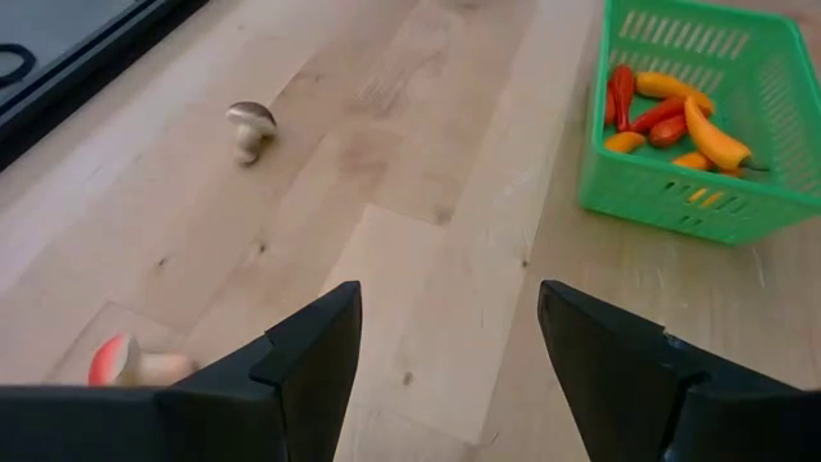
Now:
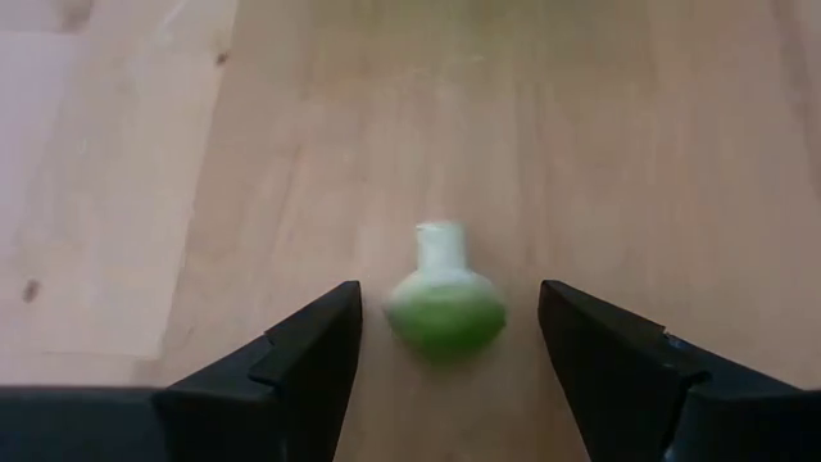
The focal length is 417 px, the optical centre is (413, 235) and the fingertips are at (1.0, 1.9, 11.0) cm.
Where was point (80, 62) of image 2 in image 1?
[442, 245]
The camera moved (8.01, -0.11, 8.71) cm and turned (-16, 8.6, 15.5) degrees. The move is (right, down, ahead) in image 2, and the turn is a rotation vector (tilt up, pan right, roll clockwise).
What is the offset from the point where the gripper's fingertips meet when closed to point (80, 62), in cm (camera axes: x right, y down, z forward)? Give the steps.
Same point in image 1: (442, 245)
Lens distortion: small
Without the rotation = (442, 245) rotated by (16, -8.6, -15.5) degrees = (365, 128)
Disparity in x = 365 - 80 = 285 px
Pixels from centre = 365 - 413 = -48 px
Depth = (focal length * move right - pixels from centre * move ahead) / disparity = (417 * 8.01 - (-48) * 8.71) / 285 = (3340.17 - (-418.08)) / 285 = 3758.25 / 285 = 13.2 cm
Right of the camera ~ -10.7 cm
Down from the camera ~ -5.5 cm
Offset = (right, down, depth) - fingertips = (-10.7, -5.5, 13.2) - (1.0, 1.9, 11.0) = (-11.7, -7.4, 2.2) cm
Would the fingertips close on that exact spot? no
